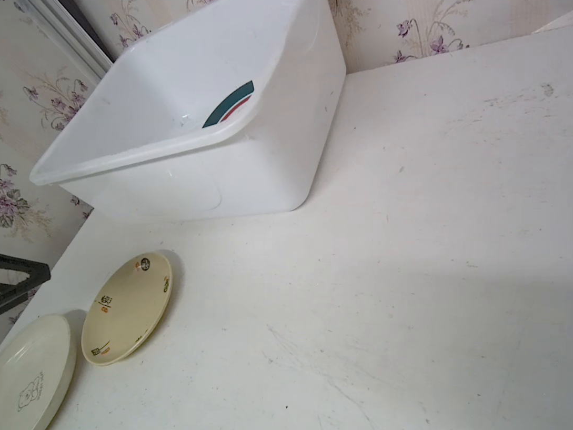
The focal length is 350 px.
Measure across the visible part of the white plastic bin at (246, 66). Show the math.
Physical size ≈ 41.4 cm
Edge pixels: (80, 197), (342, 57)
Size in the image = √((342 - 80)² + (197 - 57)²) = 297 px
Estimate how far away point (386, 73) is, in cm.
49.9
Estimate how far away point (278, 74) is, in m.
0.34
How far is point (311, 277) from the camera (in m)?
0.37
